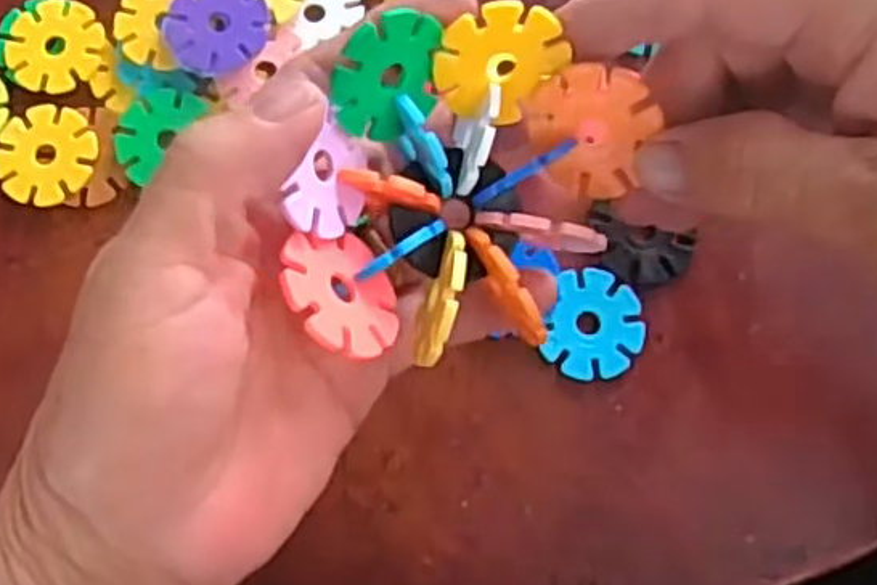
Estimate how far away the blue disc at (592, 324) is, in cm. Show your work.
Opposite edges: (589, 266), (589, 382)
True span ~ 3.4 cm
Span in the image = 382 - 266 = 116 px
Focal length ~ 1010 px
Depth = focal length * true span / span in the image = 1010 * 3.4 / 116 = 29.6 cm
